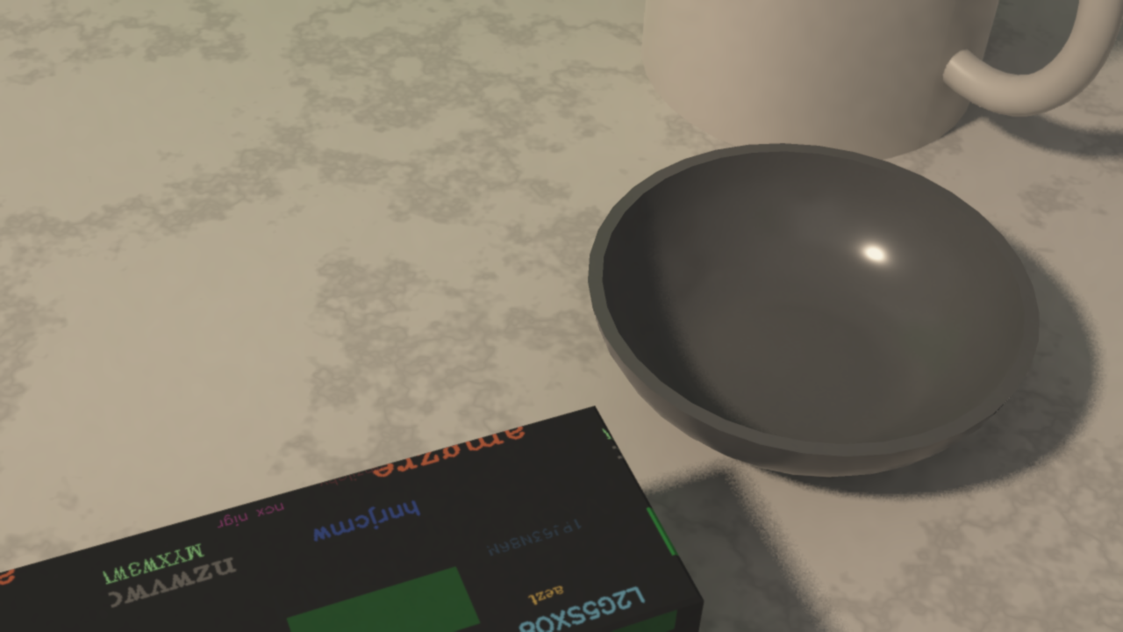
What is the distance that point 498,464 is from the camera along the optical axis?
0.263 metres

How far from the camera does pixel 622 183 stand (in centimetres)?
37.9

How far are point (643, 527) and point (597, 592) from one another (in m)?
0.015

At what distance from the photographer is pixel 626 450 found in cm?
31.7

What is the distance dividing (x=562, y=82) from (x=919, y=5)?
0.098 m

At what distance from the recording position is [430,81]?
0.406 metres

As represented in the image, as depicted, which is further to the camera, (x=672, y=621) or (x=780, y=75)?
(x=780, y=75)

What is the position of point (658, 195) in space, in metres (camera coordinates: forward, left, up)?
(0.338, -0.021, 0.027)

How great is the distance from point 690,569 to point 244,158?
16.0 cm

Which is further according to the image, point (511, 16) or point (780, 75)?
point (511, 16)

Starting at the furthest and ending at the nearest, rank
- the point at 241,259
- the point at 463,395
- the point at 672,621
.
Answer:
the point at 241,259 → the point at 463,395 → the point at 672,621

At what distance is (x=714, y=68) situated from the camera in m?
0.381

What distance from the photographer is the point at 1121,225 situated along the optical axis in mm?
375

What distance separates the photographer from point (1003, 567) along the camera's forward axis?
300 millimetres

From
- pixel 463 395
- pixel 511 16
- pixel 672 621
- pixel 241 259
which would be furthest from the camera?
pixel 511 16

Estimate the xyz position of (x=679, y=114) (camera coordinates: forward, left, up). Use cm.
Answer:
(40.0, -3.1, 5.3)

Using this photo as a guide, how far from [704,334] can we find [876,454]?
6.4 centimetres

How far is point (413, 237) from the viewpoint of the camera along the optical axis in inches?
14.25

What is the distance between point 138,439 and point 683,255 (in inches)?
4.92

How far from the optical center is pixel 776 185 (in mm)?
350

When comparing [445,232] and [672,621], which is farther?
[445,232]

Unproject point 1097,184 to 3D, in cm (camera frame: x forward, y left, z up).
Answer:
(38.6, -13.6, 3.3)

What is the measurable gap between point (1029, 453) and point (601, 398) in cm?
9.1
